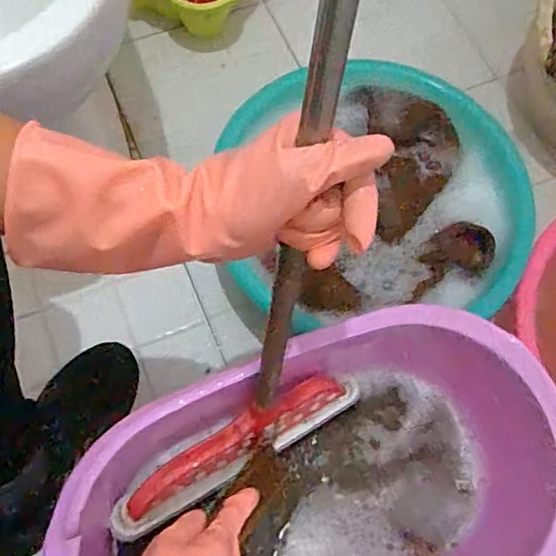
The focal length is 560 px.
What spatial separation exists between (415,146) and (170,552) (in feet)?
1.969

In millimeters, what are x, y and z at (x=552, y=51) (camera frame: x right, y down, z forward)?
(380, -315, 767)

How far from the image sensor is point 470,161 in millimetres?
770

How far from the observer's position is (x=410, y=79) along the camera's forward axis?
0.786 m

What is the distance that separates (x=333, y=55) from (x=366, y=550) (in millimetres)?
496

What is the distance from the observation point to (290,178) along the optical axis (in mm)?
303

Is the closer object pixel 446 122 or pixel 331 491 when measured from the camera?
pixel 331 491

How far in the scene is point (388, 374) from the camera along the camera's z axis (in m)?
0.655

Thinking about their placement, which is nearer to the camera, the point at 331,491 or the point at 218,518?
the point at 218,518

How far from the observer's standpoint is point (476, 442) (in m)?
0.636

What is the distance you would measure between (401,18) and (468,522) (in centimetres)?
82.7

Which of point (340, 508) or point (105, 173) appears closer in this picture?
point (105, 173)

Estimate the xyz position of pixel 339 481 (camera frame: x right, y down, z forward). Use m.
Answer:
(0.066, 0.219, 0.601)

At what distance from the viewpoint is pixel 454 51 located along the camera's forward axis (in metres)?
0.990

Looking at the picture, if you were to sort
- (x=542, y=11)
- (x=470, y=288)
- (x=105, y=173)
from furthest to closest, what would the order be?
(x=542, y=11)
(x=470, y=288)
(x=105, y=173)

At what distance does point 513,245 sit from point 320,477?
14.89 inches

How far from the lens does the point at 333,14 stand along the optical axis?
26.6 centimetres

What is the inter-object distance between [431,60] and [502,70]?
0.406 ft

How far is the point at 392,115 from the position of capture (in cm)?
78.5

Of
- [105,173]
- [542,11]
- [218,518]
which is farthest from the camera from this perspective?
[542,11]

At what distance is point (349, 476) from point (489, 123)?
1.673 ft

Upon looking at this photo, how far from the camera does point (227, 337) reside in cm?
78.4

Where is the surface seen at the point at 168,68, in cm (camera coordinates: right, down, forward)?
(-19.8, -37.9, 99.8)
